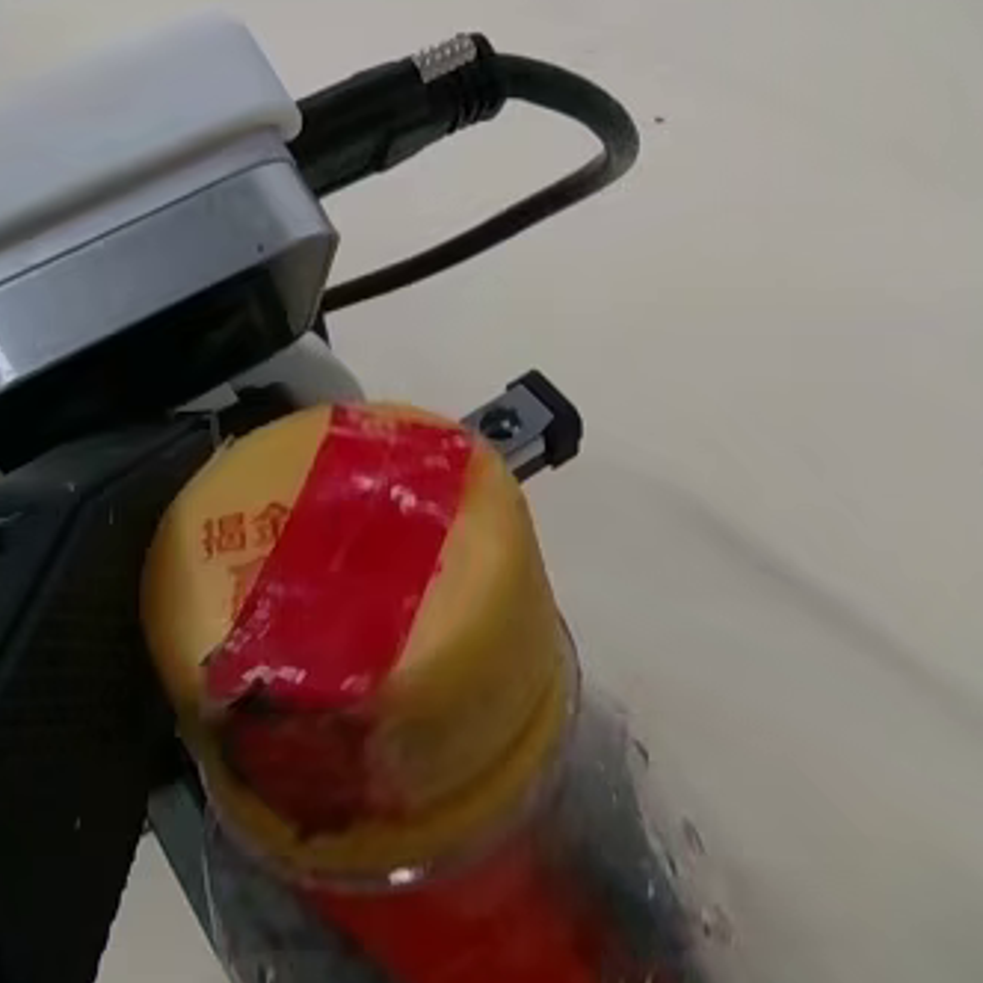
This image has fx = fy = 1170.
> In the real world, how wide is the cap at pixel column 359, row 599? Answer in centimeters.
2.8
